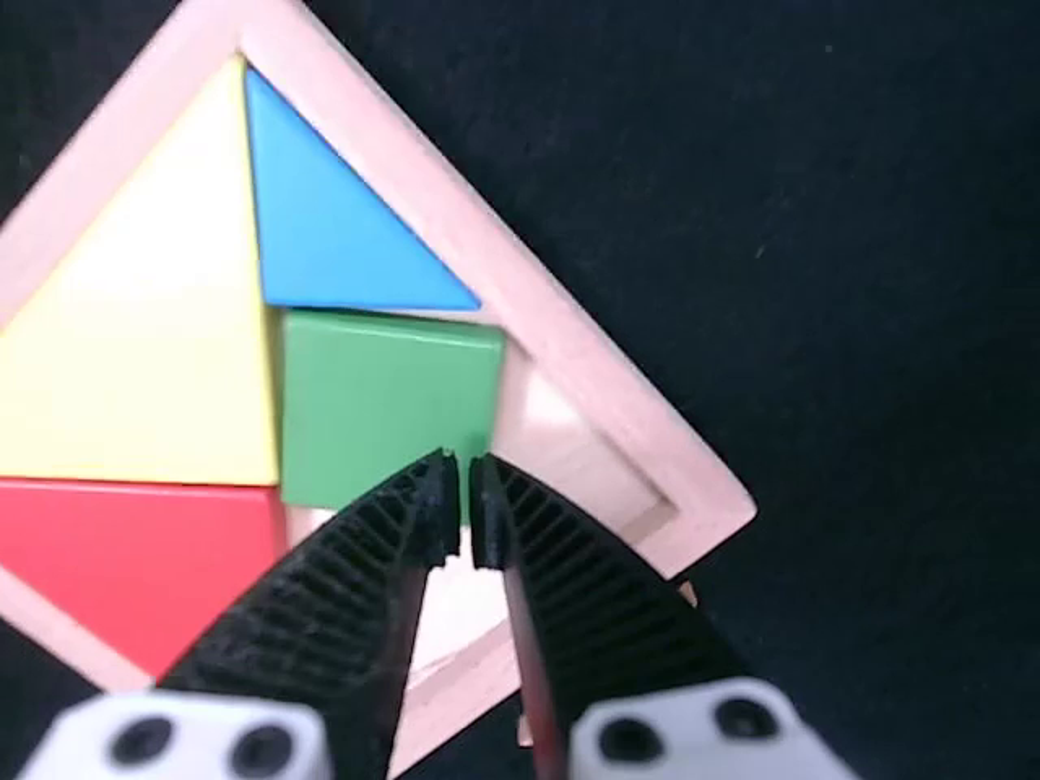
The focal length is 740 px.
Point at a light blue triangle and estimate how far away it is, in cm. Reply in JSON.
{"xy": [335, 220], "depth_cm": 11.7}
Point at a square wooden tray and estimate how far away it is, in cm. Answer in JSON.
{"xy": [650, 441], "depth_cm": 13.3}
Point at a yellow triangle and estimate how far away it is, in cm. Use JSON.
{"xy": [147, 342], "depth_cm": 12.4}
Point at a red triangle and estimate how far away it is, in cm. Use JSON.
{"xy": [130, 561], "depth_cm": 13.8}
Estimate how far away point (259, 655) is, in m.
0.085
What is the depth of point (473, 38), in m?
0.115
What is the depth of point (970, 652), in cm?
15.7
